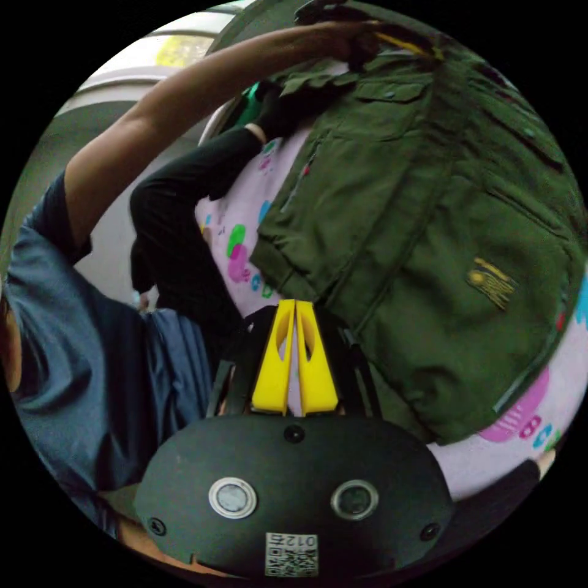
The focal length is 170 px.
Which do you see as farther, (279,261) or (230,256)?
(230,256)

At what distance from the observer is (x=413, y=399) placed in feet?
0.448

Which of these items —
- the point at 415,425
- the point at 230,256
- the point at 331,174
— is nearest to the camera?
the point at 415,425

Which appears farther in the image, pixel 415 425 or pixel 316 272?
pixel 316 272

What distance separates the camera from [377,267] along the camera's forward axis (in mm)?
174

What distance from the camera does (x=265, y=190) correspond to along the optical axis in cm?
37.8

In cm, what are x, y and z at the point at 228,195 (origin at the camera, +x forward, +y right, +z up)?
(55.4, -25.6, 38.9)

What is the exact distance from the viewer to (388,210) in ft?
0.524

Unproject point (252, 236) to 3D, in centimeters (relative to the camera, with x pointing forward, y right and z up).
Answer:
(40.8, -11.1, 15.5)

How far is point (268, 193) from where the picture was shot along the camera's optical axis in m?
0.367

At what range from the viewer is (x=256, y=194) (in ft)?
1.340

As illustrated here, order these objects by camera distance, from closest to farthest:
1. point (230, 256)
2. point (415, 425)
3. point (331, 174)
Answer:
1. point (415, 425)
2. point (331, 174)
3. point (230, 256)

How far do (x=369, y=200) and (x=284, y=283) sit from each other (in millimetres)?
175

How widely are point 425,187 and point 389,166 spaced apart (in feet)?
0.180

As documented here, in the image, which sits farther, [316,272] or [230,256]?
[230,256]

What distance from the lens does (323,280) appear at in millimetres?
224

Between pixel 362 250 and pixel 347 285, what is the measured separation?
45mm

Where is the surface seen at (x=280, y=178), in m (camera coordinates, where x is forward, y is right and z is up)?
(0.338, -0.036, 0.276)

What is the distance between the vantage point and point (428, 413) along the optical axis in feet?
0.398

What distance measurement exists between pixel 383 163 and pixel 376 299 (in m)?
0.172

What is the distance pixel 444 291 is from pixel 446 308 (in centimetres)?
1.6

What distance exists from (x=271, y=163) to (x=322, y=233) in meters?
0.324

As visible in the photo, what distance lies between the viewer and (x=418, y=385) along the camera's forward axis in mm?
134
